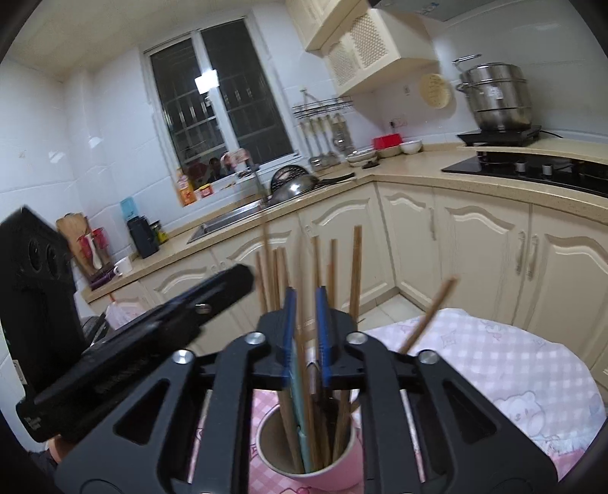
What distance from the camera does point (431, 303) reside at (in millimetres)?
1053

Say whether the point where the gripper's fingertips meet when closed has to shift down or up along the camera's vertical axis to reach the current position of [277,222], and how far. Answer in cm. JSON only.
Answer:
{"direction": "up", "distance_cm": 8.7}

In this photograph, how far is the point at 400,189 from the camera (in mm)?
972

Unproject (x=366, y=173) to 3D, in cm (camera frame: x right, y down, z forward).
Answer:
(30.8, -31.0, 116.0)

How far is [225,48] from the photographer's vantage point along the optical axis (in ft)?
4.231

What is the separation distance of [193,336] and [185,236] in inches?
53.15

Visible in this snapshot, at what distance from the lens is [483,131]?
61.9cm

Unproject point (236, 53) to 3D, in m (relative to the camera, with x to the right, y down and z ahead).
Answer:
(-0.527, -1.363, 1.326)

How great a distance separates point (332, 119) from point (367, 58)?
0.584 m

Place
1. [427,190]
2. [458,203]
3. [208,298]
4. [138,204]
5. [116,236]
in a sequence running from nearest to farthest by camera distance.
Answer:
[208,298]
[458,203]
[427,190]
[116,236]
[138,204]

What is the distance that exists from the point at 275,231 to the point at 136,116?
1.308 meters

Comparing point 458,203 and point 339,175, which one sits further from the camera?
point 339,175

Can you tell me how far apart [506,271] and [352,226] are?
0.768 m

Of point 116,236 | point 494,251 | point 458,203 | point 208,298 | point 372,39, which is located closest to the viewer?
point 208,298

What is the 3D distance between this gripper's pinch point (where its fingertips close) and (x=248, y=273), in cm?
3.7

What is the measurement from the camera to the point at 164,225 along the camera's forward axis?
55.25 inches

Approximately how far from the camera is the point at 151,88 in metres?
1.199

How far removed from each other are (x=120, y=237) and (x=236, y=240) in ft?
2.985

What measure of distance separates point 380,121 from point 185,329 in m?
1.955

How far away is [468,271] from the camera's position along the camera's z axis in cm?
72.3

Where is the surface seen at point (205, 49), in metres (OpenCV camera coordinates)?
(-0.770, -1.401, 1.244)

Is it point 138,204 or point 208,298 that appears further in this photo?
point 138,204

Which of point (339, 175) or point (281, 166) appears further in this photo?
point (281, 166)

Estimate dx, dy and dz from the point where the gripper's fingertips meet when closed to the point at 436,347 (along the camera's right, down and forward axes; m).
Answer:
(0.179, 0.121, 0.133)

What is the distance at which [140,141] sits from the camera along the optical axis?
1210mm

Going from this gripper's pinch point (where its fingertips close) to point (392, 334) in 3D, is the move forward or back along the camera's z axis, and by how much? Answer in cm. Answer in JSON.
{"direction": "forward", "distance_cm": 18.9}

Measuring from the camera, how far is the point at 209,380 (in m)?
0.060
